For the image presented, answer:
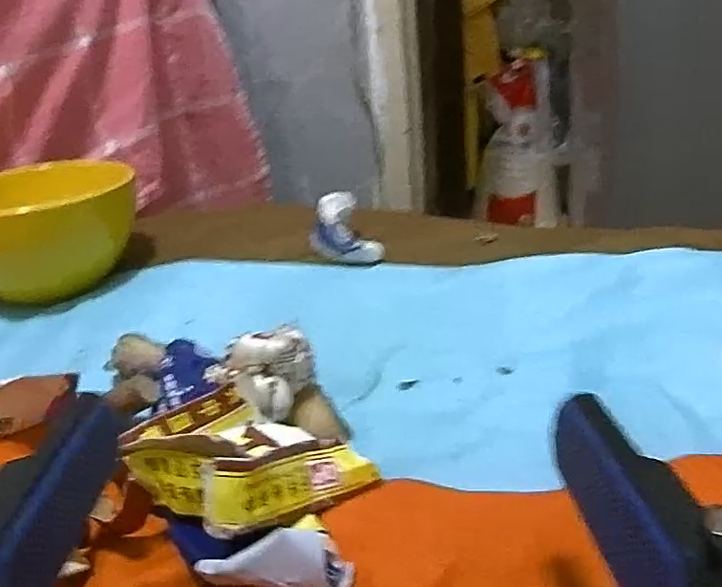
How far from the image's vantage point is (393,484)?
0.620 ft

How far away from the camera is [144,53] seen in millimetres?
512

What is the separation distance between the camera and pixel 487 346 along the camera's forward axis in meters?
0.258

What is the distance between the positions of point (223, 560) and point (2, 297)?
0.861ft

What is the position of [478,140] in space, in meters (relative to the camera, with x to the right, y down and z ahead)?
(0.339, -0.430, 1.610)

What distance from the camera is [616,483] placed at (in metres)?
0.083

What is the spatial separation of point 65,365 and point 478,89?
1493 mm

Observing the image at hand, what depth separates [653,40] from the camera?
897 mm

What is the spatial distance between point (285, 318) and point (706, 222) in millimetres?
1054

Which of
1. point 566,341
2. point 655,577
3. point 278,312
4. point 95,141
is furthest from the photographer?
point 95,141

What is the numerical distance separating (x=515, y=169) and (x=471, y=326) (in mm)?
1405

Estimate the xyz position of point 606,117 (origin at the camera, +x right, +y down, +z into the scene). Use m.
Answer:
(0.492, -0.338, 1.056)

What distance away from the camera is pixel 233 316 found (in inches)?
11.56

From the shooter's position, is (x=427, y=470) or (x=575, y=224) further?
(x=575, y=224)

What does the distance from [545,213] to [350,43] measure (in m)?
1.075

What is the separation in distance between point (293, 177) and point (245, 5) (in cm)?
24.4

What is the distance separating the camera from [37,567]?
7.2cm

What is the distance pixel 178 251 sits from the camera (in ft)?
1.200

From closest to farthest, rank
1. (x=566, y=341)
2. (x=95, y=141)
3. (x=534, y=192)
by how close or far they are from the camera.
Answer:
(x=566, y=341)
(x=95, y=141)
(x=534, y=192)

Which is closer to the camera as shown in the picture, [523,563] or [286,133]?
[523,563]

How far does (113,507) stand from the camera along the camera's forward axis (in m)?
0.160

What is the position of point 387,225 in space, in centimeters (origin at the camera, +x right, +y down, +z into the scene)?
(1.6, -4.2, 36.3)

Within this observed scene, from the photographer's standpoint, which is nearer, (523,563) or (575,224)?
(523,563)
